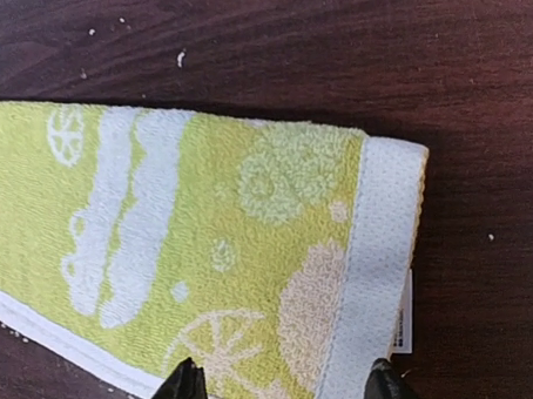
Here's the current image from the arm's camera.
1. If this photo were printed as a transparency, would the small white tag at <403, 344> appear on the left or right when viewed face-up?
Right.
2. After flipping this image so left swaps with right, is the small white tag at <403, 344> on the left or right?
Left.
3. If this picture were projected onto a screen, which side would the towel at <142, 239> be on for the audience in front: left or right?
Left.
